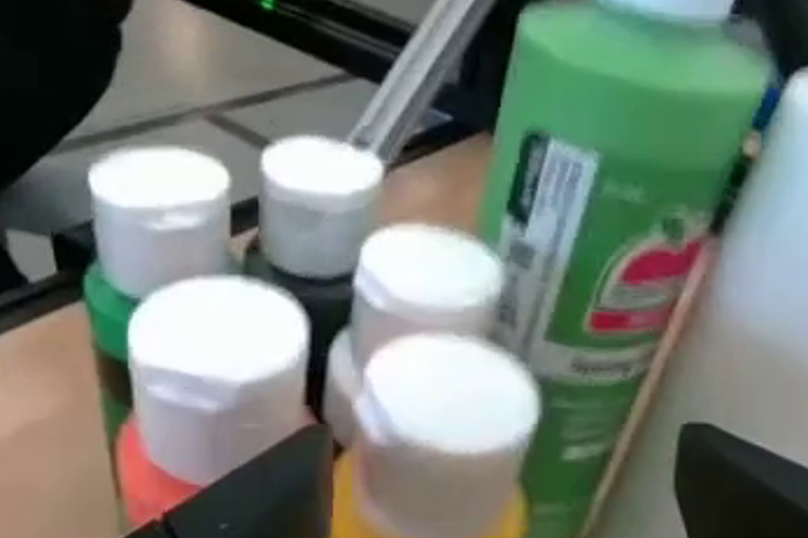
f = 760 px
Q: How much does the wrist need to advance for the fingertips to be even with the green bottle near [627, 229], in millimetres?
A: Around 45 mm forward.
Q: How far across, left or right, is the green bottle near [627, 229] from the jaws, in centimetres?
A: Maybe 2.7 cm to the right.
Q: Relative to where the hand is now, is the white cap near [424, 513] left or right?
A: The white cap near [424, 513]? left.
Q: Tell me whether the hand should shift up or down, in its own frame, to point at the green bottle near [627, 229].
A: It's up in the gripper's frame.
